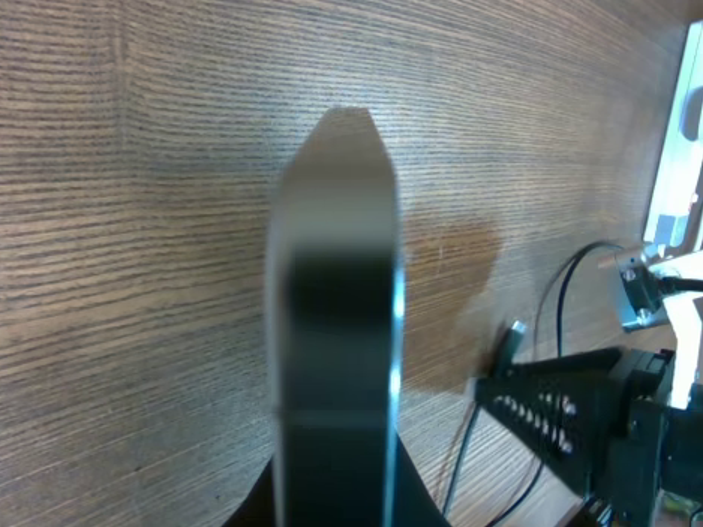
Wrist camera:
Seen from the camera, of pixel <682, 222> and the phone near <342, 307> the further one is pixel <682, 222>.
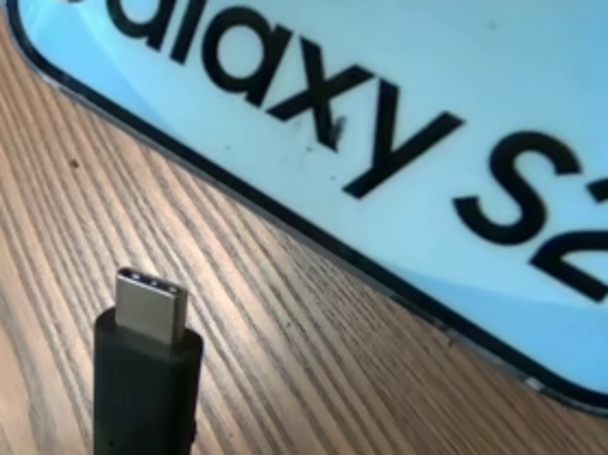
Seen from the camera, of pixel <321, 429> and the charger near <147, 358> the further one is pixel <321, 429>.
